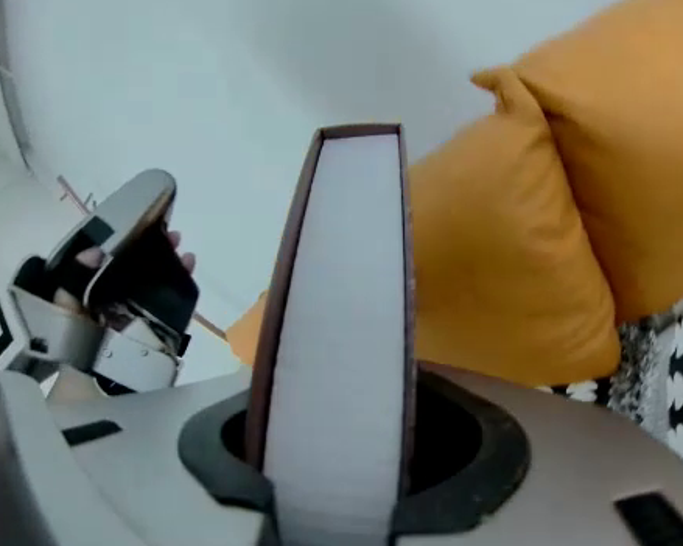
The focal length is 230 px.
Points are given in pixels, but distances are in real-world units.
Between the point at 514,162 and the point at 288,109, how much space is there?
0.338m

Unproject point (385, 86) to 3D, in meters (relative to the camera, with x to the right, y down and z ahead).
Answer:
(0.063, -0.274, 0.278)

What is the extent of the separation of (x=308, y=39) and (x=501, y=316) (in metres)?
0.435

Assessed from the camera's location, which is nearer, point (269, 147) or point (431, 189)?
point (431, 189)

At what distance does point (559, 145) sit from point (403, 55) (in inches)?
9.95

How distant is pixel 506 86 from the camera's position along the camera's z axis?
142mm

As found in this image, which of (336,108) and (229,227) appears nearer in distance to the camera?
(336,108)

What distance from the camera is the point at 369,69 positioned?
265 mm

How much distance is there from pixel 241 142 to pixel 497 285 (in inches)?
18.01

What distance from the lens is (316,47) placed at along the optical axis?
24.8cm

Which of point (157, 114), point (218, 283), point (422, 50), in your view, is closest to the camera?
point (422, 50)

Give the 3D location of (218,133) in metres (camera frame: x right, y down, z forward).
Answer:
(-0.239, -0.259, 0.373)

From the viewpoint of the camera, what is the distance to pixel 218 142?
0.385 m

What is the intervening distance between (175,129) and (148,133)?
8.3cm

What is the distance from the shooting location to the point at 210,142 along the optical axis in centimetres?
38.7

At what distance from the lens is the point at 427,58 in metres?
0.242

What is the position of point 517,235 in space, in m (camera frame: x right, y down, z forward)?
(0.147, -0.027, 0.166)

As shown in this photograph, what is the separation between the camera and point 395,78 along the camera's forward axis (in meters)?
0.269

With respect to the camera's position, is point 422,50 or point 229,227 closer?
point 422,50

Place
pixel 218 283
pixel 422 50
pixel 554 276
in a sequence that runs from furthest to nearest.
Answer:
pixel 218 283 > pixel 422 50 > pixel 554 276

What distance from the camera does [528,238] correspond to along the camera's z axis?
0.534 feet

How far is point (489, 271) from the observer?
0.636 ft

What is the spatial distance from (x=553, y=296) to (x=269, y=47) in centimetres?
48.1
